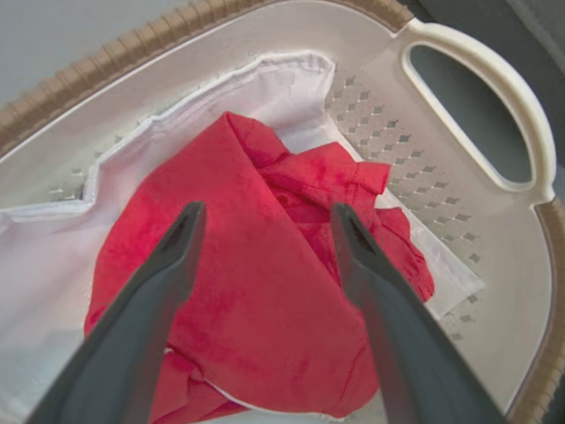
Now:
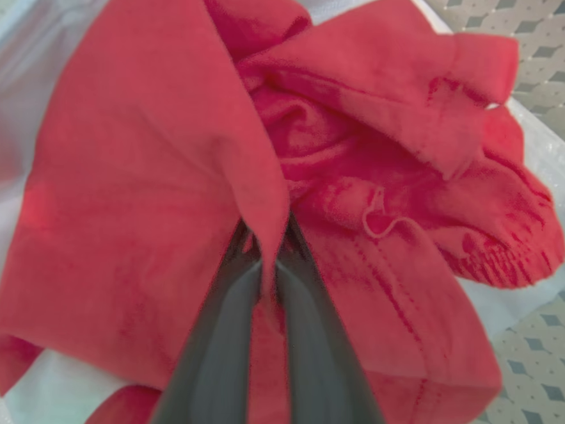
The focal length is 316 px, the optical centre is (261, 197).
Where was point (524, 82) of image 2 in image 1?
[405, 192]
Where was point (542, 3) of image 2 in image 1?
[404, 150]
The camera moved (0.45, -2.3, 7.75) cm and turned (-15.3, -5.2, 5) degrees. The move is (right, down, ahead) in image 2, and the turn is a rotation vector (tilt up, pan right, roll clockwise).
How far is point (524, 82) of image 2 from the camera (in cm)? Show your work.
Match in image 1: (405, 192)
Lens distortion: too large to triangulate
Estimated depth: about 14.5 cm
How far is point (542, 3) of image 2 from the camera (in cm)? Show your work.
Match in image 1: (404, 150)
Lens distortion: too large to triangulate
Estimated depth: about 11.6 cm
